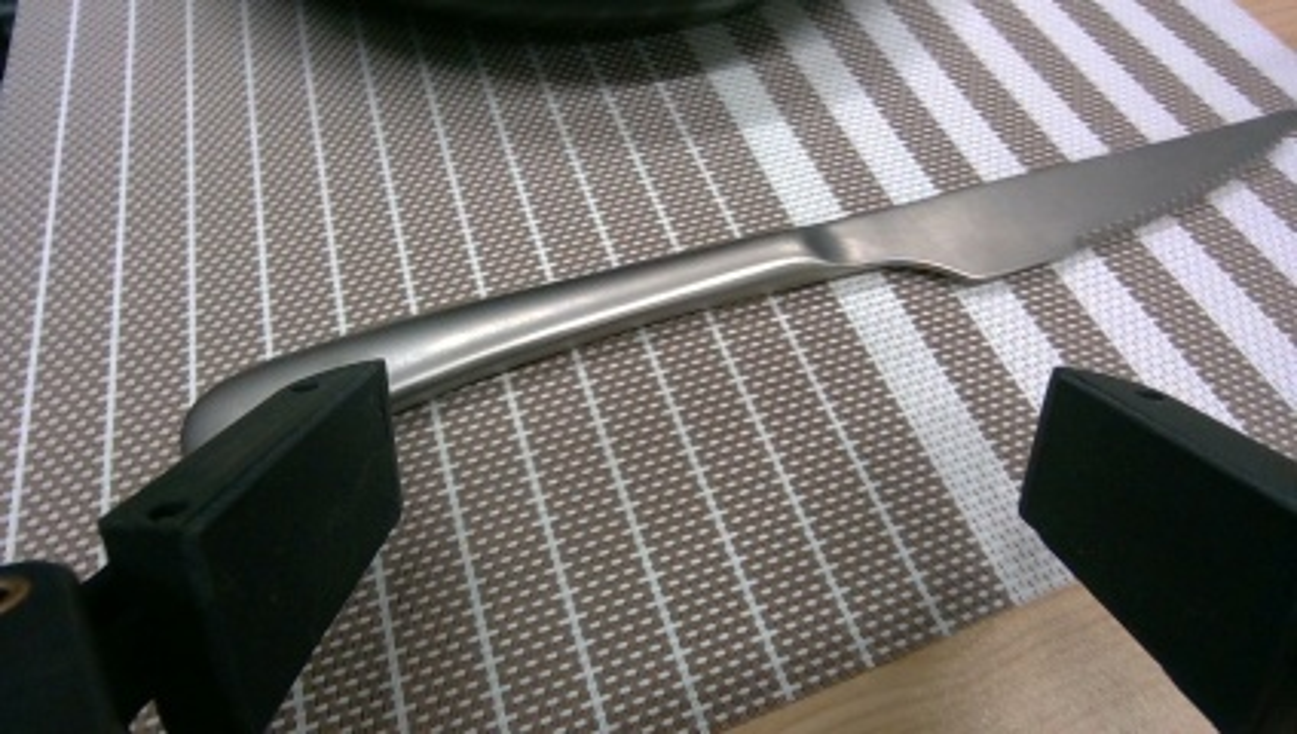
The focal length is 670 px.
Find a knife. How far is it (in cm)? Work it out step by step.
Position in the image: (989, 230)
Endpoints: (187, 417), (1235, 172)
Apparent span = √((1235 - 187)² + (417 - 172)²) = 1076 px
Physical span ≈ 21.0 cm
Depth = focal length · physical span / apparent span = 670 · 21.0 / 1076 = 13.1 cm
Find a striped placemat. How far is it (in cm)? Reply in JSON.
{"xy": [708, 521], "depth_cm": 10.5}
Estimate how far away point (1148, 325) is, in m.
0.13
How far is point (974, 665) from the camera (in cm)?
9.6
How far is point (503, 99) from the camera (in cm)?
15.1
